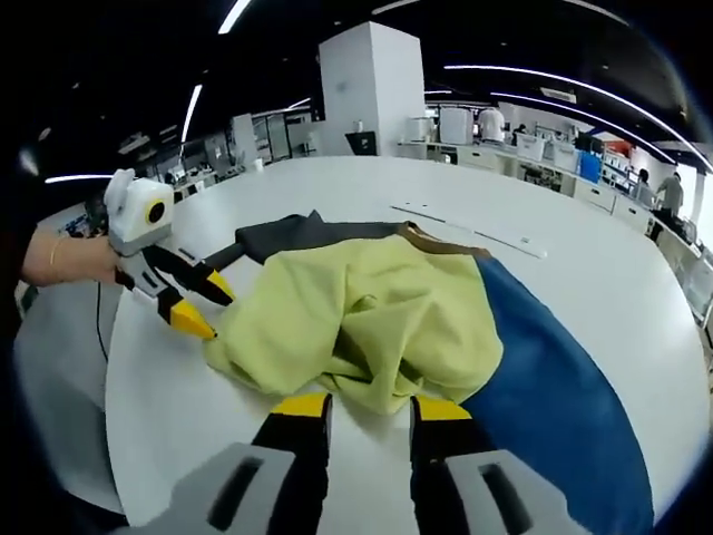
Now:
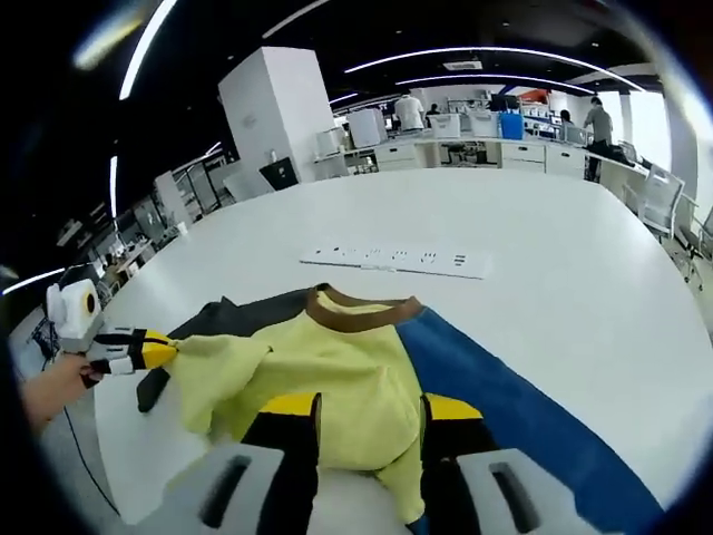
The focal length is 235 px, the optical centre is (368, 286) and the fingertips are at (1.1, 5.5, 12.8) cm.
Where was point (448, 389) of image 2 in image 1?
[508, 310]
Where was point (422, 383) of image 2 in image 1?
[489, 300]
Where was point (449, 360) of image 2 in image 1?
[512, 291]
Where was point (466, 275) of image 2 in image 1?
[528, 252]
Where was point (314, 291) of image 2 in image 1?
[404, 224]
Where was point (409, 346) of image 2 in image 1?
[482, 273]
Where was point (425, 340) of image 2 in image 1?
[494, 273]
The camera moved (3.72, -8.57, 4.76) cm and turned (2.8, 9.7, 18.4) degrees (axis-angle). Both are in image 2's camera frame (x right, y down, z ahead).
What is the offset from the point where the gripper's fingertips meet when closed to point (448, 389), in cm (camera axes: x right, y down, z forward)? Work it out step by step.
In image 1: (508, 310)
Lens distortion: too large to triangulate
Depth by eye ~ 16.5 cm
Right of the camera ~ 6.3 cm
Down from the camera ~ 8.1 cm
Offset = (right, down, depth) - fingertips = (6.3, 8.1, 16.5) - (1.1, 5.5, 12.8) = (5.2, 2.6, 3.7) cm
Is that point where the fingertips would close? no
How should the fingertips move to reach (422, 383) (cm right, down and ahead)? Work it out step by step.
In image 1: (489, 300)
Lens distortion: too large to triangulate
Depth by eye ~ 17.5 cm
Right of the camera ~ 4.4 cm
Down from the camera ~ 7.9 cm
Offset = (right, down, depth) - fingertips = (4.4, 7.9, 17.5) - (1.1, 5.5, 12.8) = (3.3, 2.4, 4.7) cm
Is that point where the fingertips would close? no
